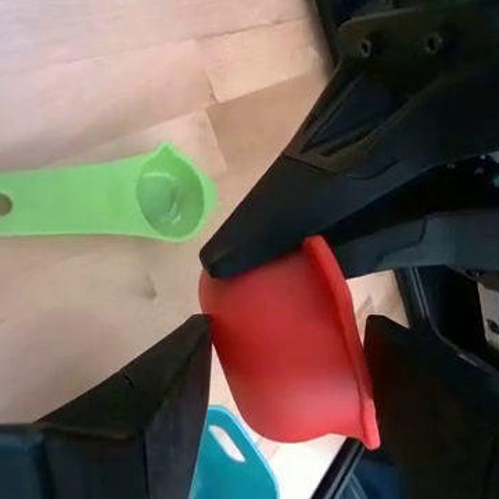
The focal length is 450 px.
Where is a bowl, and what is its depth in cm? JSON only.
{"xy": [282, 352], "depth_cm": 10.5}
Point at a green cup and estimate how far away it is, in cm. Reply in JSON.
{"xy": [97, 205], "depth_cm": 22.9}
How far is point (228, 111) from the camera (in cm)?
33.3
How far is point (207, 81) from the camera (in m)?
0.319
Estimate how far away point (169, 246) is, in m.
0.286
